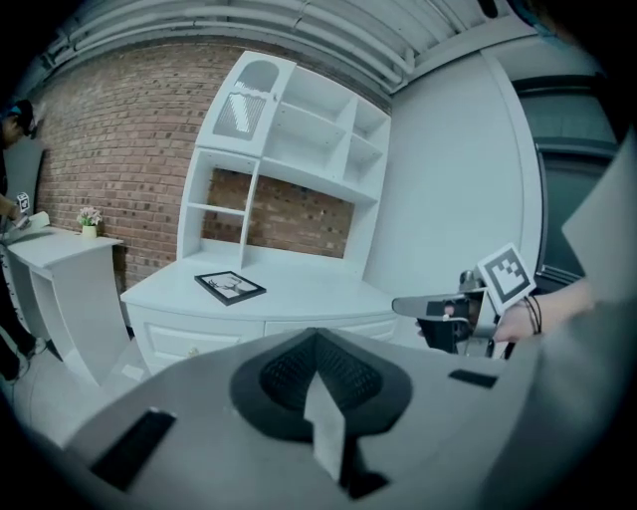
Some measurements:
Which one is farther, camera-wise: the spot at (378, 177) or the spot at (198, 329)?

Probably the spot at (378, 177).

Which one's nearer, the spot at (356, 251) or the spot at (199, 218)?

The spot at (199, 218) is closer to the camera.

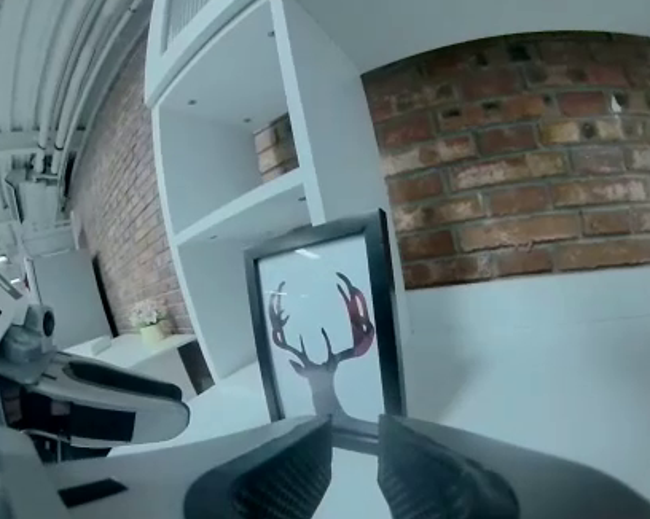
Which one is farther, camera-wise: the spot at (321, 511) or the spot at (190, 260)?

Probably the spot at (190, 260).

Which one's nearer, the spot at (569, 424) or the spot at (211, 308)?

The spot at (569, 424) is closer to the camera.

